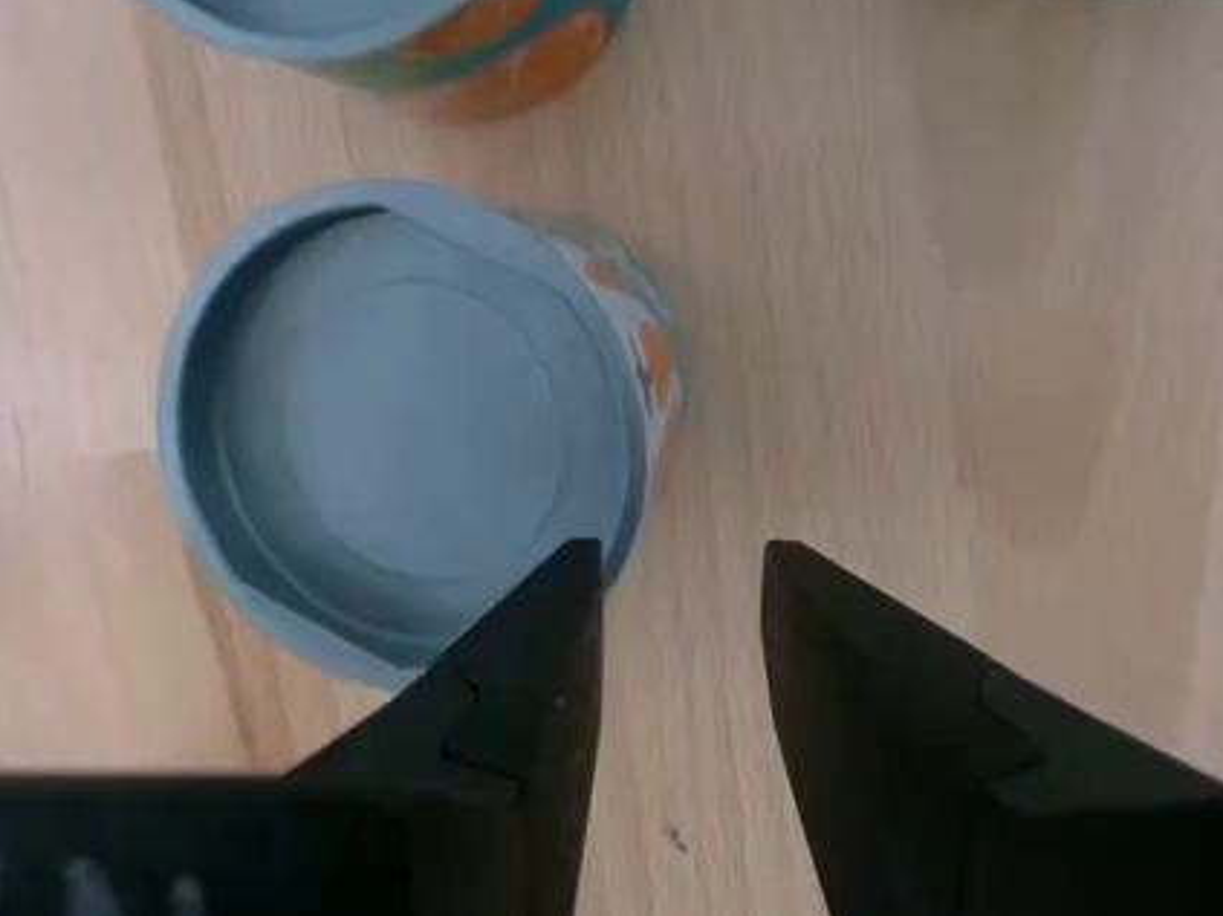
In reality, the can at (x=420, y=374) is 0.07 m wide.
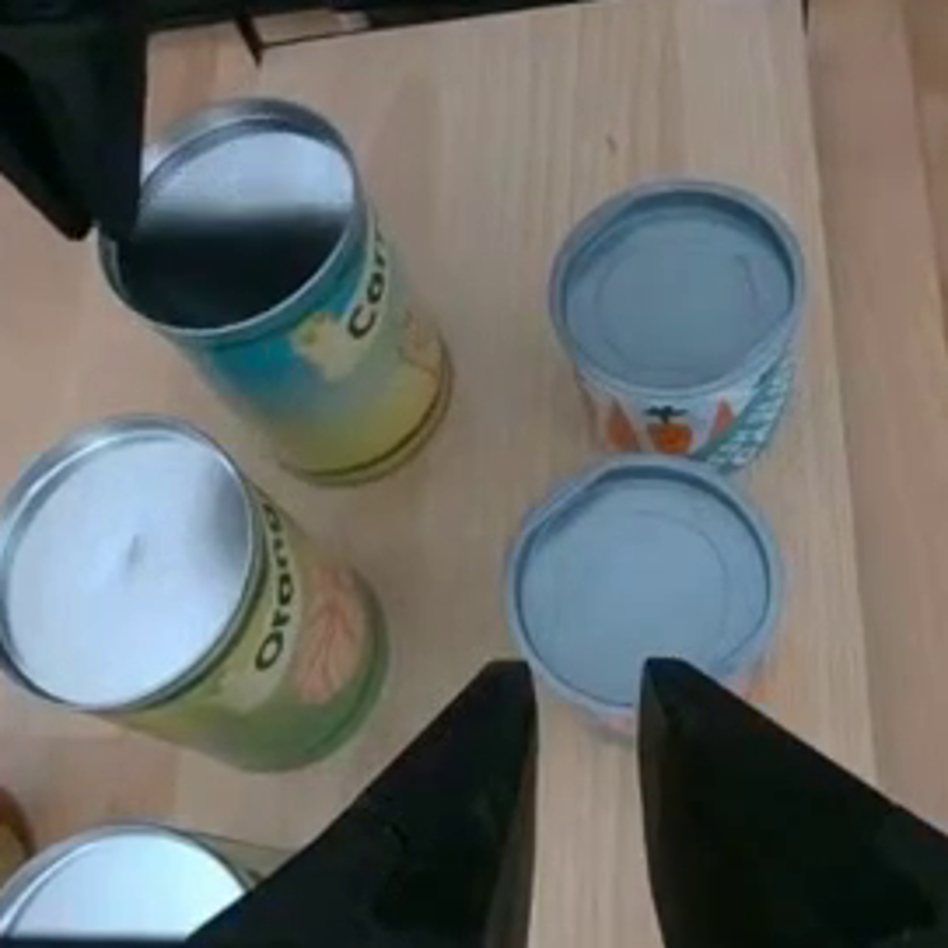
In reality, the pale-blue-topped can at (x=250, y=264) is 0.06 m wide.
